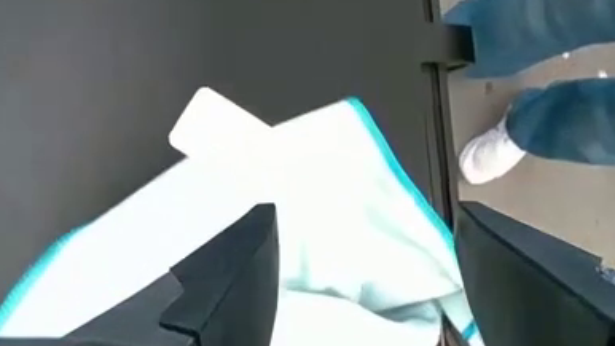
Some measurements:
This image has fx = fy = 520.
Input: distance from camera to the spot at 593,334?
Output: 2.5 in
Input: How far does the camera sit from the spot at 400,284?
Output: 10.5 in
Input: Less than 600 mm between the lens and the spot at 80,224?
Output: yes
